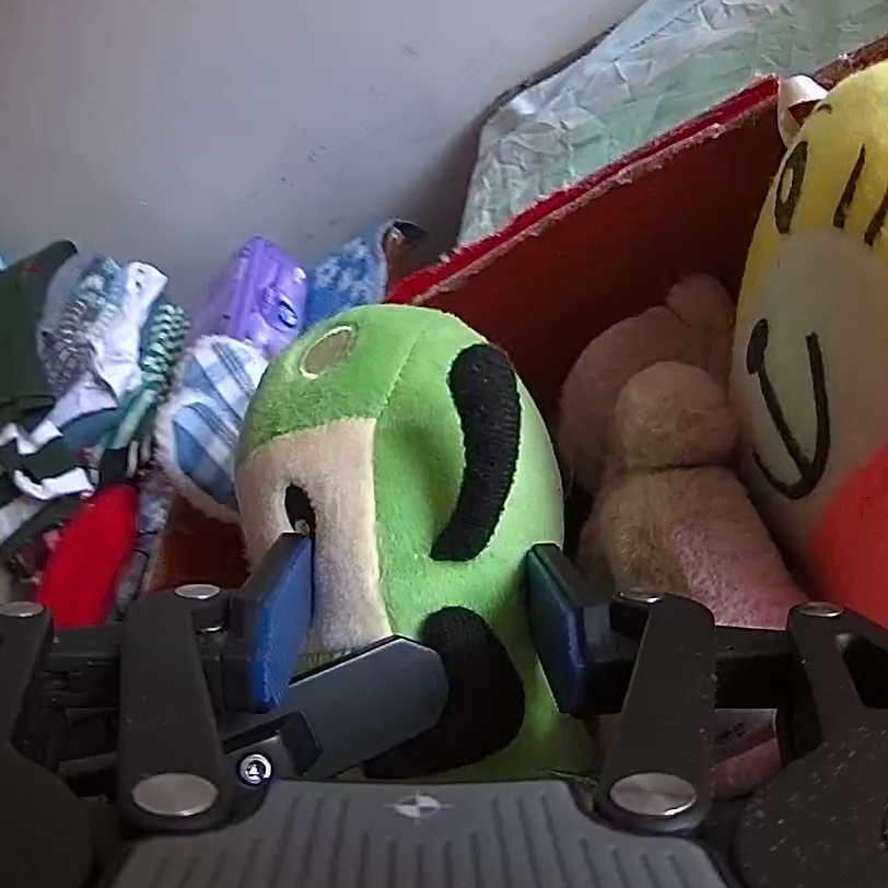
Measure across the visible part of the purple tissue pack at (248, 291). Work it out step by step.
Physical size ≈ 8.3 cm
Opposite edges: (214, 281), (304, 309)
Size in the image = sqrt((304 - 214)^2 + (309 - 281)^2) = 94 px
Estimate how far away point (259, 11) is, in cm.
64.4
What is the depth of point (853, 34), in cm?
37.8
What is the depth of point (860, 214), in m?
0.130
